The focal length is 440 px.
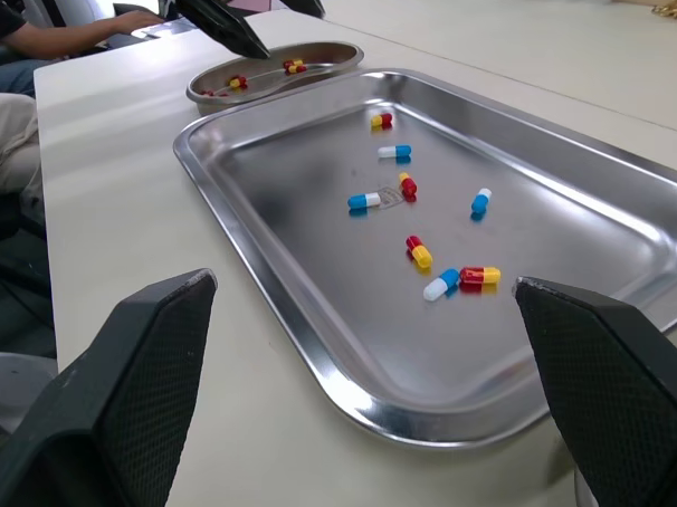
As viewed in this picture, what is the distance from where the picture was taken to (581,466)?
77mm

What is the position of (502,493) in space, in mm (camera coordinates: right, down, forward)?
(53, 77, 138)

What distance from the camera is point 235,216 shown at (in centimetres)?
23.6

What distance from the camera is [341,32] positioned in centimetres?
60.1

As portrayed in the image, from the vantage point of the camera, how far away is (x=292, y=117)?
36.9 centimetres

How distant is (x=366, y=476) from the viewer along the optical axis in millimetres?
149

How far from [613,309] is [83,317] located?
238mm

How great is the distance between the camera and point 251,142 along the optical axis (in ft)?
1.181

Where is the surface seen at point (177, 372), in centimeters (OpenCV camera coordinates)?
(-2.9, 2.1, 7.7)

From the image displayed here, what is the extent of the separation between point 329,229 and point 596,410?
19.7cm

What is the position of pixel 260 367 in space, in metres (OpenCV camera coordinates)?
(-0.034, 0.050, 0.189)

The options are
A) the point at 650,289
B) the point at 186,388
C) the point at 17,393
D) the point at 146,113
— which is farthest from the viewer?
the point at 146,113

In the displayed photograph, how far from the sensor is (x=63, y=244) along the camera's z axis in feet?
0.920

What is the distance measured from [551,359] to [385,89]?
1.112 ft

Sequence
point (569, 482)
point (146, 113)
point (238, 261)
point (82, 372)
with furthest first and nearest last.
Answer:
point (146, 113), point (238, 261), point (569, 482), point (82, 372)

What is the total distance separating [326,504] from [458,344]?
8.4 centimetres

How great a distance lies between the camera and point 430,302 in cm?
20.7

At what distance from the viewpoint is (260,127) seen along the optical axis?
14.18 inches

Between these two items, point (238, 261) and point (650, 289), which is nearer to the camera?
point (650, 289)

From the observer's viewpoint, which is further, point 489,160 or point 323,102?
point 323,102

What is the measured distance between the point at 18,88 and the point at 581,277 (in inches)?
57.66

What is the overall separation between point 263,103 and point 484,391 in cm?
27.7

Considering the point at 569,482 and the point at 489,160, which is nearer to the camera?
the point at 569,482
